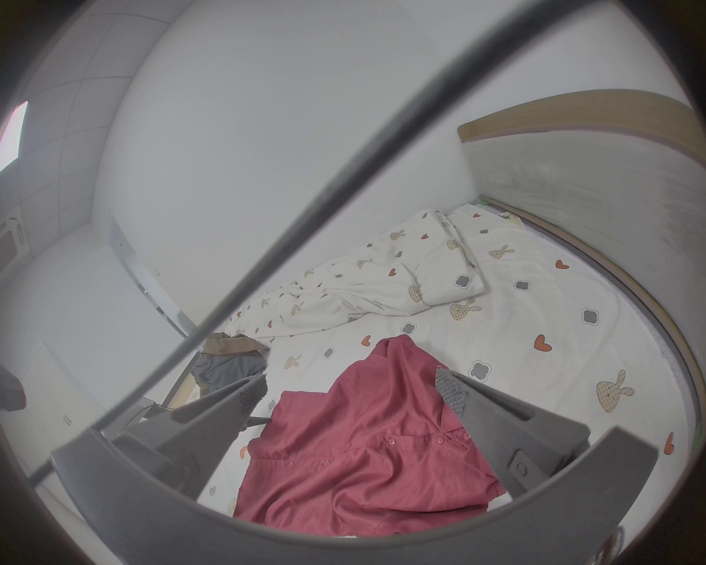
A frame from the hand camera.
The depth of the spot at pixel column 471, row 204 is ninety-two centimetres.
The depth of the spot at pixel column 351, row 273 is ninety-one centimetres.
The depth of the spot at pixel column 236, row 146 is eighty-six centimetres.
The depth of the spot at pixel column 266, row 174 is ninety-six centimetres.
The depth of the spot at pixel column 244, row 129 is eighty-one centimetres.
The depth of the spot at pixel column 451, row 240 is sixty-one centimetres.
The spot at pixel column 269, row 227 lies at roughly one hundred fourteen centimetres from the camera.
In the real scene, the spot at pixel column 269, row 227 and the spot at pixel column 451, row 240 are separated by one hundred four centimetres, point to point.
